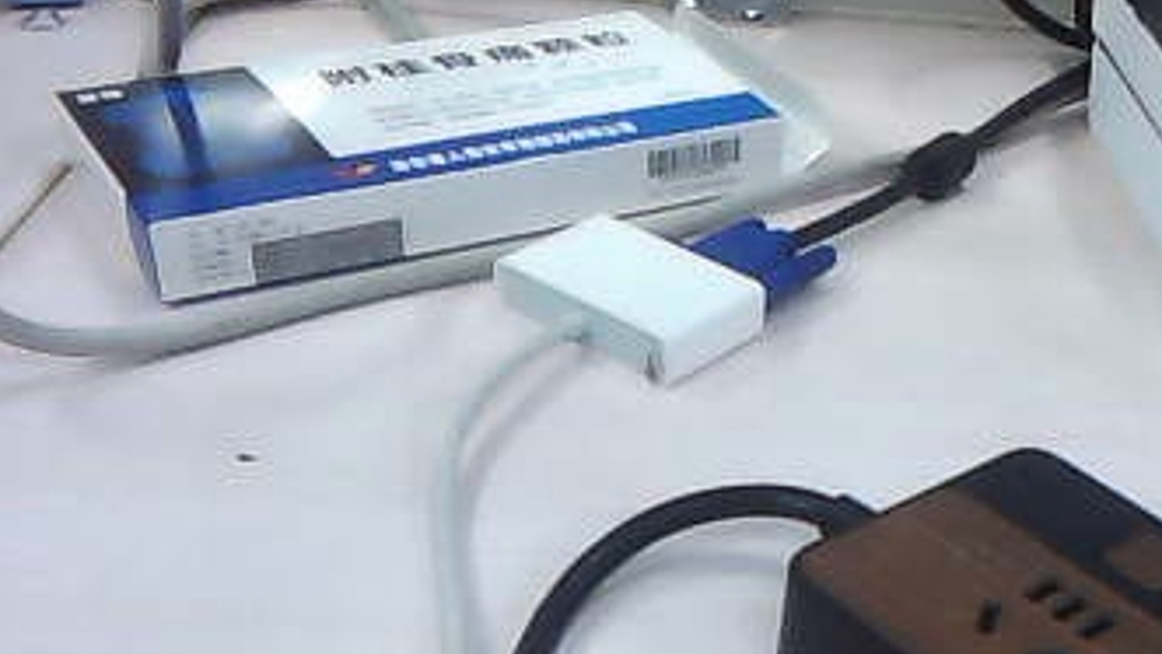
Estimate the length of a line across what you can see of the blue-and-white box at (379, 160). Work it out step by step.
True span ≈ 18.9 cm
Edge pixels: (127, 197), (778, 104)
Span in pixels = √((778 - 127)² + (197 - 104)²) = 658 px
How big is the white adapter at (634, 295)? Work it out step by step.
True span ≈ 6.3 cm
Edge pixels: (530, 244), (740, 348)
Span in pixels = √((740 - 530)² + (348 - 244)²) = 234 px
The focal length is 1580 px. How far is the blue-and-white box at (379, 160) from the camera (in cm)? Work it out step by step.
Depth = focal length · true span / span in pixels = 1580 · 18.9 / 658 = 45.4 cm
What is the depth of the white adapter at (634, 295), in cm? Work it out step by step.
Depth = focal length · true span / span in pixels = 1580 · 6.3 / 234 = 42.5 cm
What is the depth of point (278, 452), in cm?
36.5
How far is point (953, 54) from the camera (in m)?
0.60
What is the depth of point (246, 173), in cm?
42.5
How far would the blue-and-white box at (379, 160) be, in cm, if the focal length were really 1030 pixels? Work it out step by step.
Depth = focal length · true span / span in pixels = 1030 · 18.9 / 658 = 29.6 cm
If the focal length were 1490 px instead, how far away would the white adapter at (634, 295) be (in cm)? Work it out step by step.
Depth = focal length · true span / span in pixels = 1490 · 6.3 / 234 = 40.1 cm
